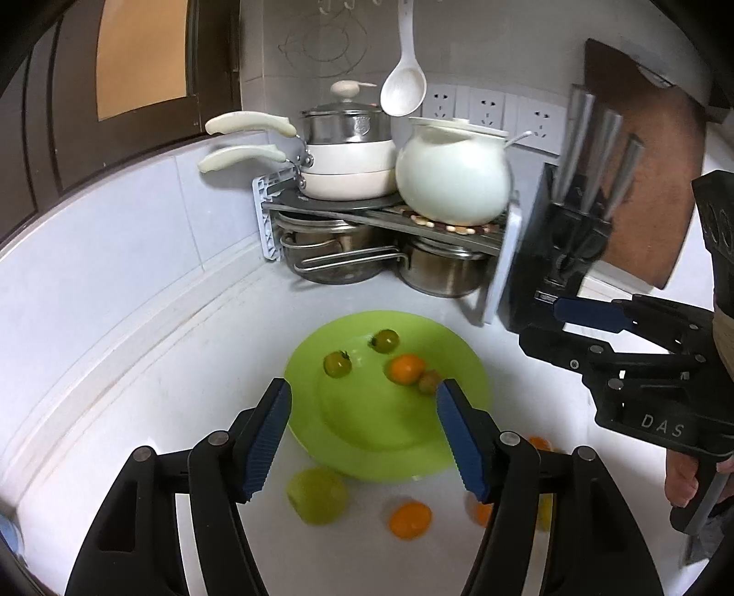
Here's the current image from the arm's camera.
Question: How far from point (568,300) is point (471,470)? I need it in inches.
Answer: I get 5.6 in.

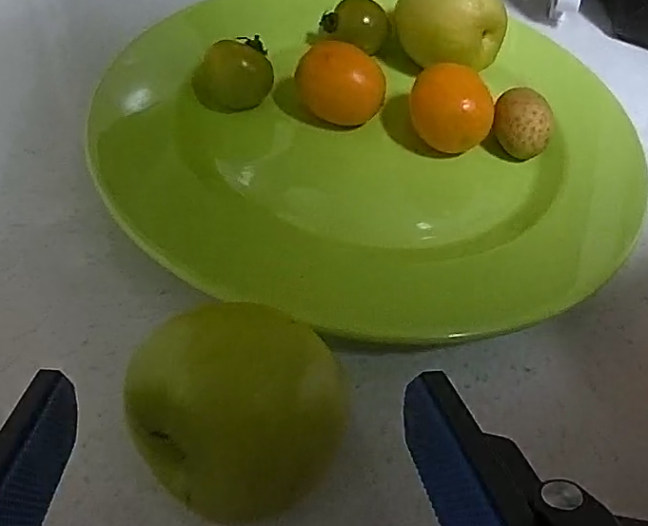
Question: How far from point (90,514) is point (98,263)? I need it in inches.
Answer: I get 3.3 in.

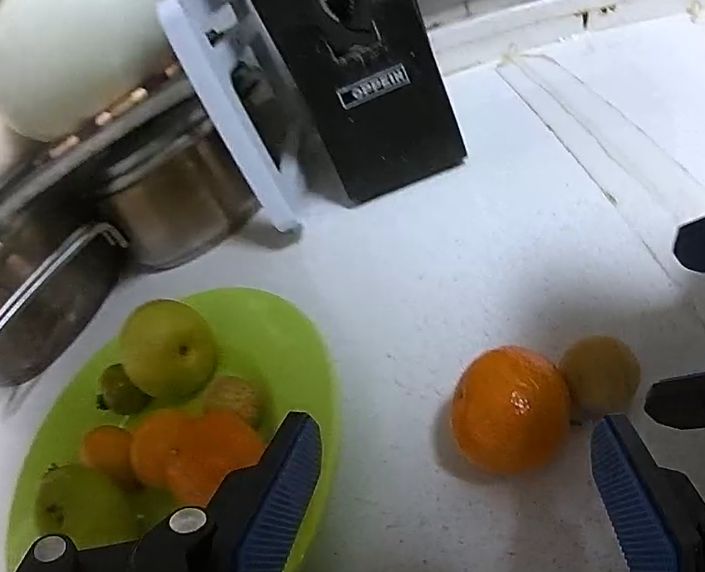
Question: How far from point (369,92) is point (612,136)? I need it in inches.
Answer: I get 5.9 in.

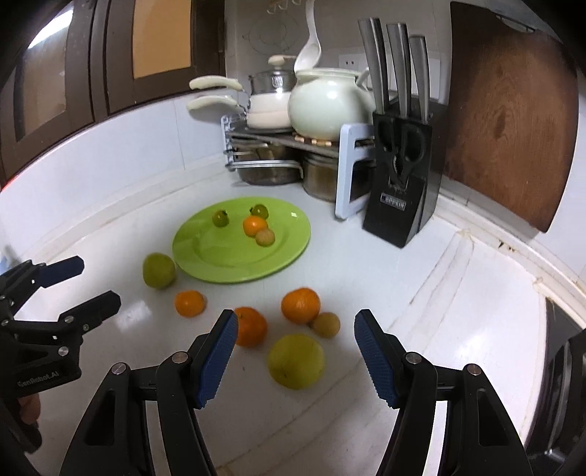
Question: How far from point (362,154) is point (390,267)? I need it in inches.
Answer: I get 7.2 in.

